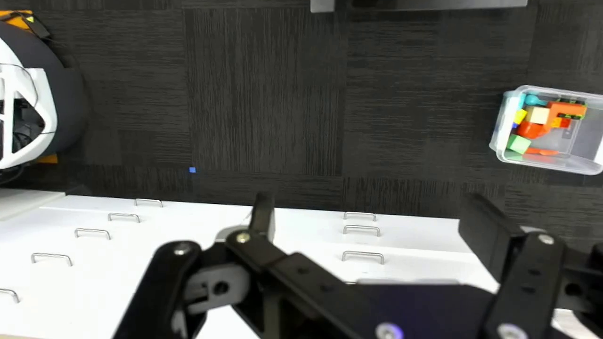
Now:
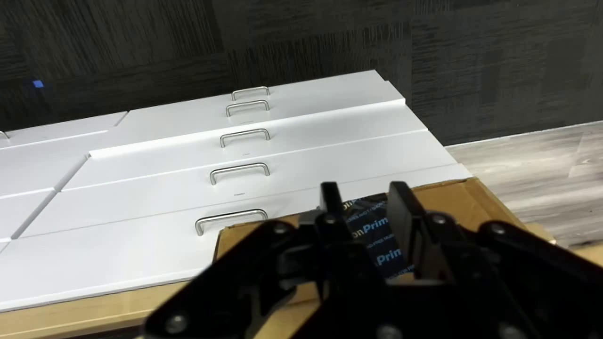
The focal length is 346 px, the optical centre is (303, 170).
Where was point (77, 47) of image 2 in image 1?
[232, 150]
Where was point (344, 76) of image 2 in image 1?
[441, 219]
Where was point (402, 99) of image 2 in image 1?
hidden
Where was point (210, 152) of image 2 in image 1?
[332, 262]
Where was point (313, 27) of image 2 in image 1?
[419, 173]
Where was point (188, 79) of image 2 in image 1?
[305, 191]
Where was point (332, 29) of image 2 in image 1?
[435, 178]
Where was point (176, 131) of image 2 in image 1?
[301, 235]
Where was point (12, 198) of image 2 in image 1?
hidden
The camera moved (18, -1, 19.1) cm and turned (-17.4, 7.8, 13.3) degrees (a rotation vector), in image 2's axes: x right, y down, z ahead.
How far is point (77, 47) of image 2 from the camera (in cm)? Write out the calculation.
Match in image 1: (232, 150)
Lens distortion: small
Corrected for the turn = (232, 150) rotated by (17.4, -7.8, -13.3) degrees = (159, 62)
Shift in x = 159 − 77 = 82 px
Pixels from centre = 159 − 303 = -144 px
Depth = (focal length × move right − pixels from centre × move ahead) ÷ shift = (346 × 18 − (-144) × 19.1) ÷ 82 = (6228 − (-2750.4)) ÷ 82 = 8978.4 ÷ 82 = 109.5 cm
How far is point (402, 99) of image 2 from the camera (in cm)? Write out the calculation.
Match in image 1: hidden, so can't triangulate
Estimated depth ≈ 85.1 cm
